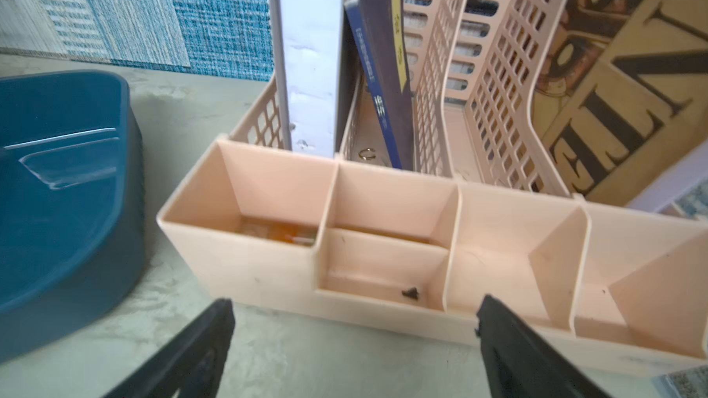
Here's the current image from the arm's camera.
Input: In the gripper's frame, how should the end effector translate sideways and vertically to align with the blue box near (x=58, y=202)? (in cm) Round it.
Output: It's 27 cm to the left and 4 cm down in the gripper's frame.
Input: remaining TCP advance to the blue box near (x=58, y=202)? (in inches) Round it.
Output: 5 in along the approach axis.
